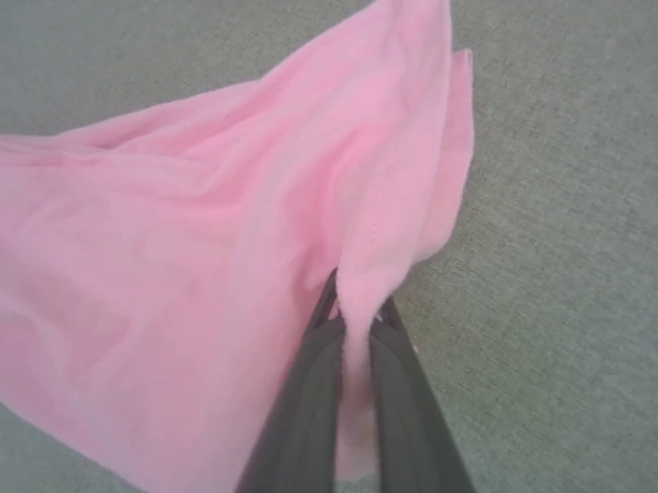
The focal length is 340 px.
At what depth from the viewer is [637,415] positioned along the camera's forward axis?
4.15 inches

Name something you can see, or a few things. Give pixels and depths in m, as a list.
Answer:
- garment (178, 259): 0.164 m

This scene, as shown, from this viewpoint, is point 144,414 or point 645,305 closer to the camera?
point 645,305

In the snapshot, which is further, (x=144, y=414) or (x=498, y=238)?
(x=144, y=414)

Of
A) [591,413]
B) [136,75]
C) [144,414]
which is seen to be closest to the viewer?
[591,413]

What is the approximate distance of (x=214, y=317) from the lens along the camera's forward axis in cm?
15.5

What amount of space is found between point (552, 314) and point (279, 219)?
11.1 centimetres

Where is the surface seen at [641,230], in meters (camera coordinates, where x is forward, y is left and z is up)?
(0.115, -0.113, 0.006)

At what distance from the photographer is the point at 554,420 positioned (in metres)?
0.11

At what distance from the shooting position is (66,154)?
192 mm

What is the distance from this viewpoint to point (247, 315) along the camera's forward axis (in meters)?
0.14

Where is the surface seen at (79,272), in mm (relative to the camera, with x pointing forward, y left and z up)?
(174, 127, -13)

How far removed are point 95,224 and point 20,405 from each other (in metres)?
0.10

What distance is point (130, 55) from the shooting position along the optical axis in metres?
0.21

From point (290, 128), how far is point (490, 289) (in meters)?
0.11

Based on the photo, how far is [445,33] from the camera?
144mm

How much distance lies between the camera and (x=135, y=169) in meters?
0.18

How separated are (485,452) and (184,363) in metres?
0.13
